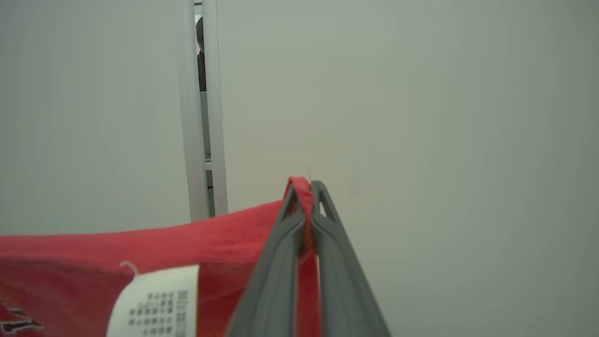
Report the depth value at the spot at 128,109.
49.7 centimetres
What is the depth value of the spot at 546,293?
49.3 centimetres
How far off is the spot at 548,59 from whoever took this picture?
42.9 centimetres
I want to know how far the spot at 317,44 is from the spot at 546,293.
75.4 centimetres
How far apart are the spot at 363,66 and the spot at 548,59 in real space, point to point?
37.2 centimetres
